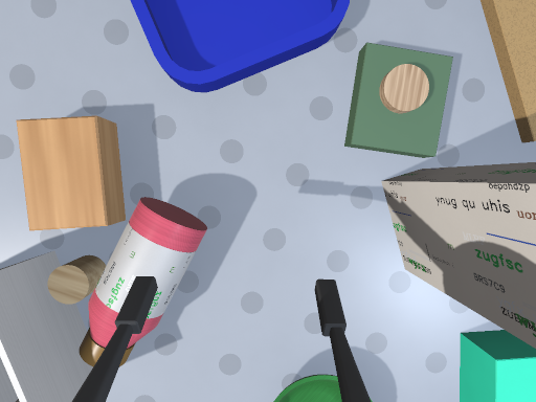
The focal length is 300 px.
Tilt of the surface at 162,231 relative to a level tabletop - 6°
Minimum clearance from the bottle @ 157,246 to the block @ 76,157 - 0.9 centimeters
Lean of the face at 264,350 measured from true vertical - 90°
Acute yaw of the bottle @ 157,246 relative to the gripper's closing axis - 64°
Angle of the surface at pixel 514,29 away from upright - 90°
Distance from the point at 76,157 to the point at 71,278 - 7.5 centimeters
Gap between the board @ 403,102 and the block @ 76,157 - 15.5 centimeters
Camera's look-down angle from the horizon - 85°
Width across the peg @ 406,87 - 2.9 centimeters
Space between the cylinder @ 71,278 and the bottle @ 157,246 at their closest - 0.3 centimeters
